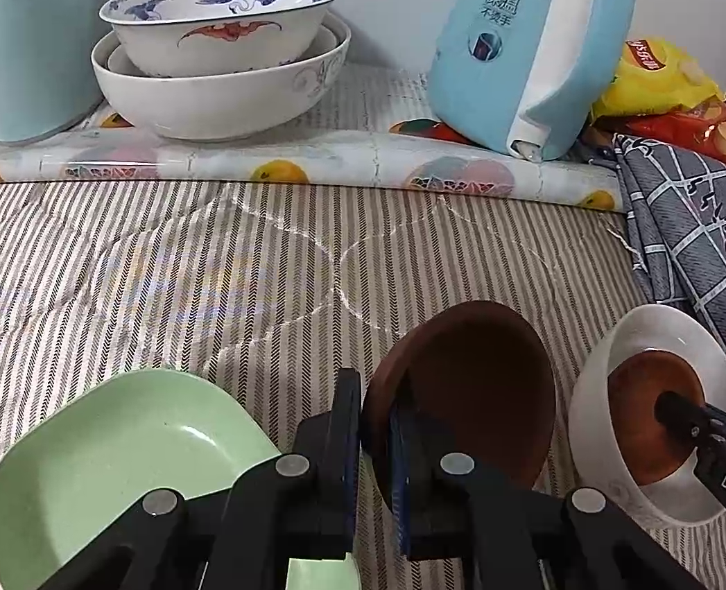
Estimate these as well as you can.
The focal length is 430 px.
Which is the more distant of the spot at (105, 82) and the spot at (122, 144)?

the spot at (122, 144)

The spot at (688, 238) or the spot at (588, 37), farther from camera?

the spot at (688, 238)

Tell me the distance between the spot at (16, 292) and the spot at (122, 144). Report lengths in cm.

12.6 centimetres

i need the depth for the spot at (273, 307)
Report lengths in cm.

22.9 centimetres

Tell me how far into the scene the spot at (62, 30) sits, measured from the camera. Report lengths in cm.

22.1 centimetres

What's the distance to the spot at (16, 292) from the camera position? Report lengths in cm.

20.3 centimetres

What's the as-the-crow-flies distance from the spot at (273, 307) to the spot at (105, 82)? Report lengths in cm.

18.2 centimetres

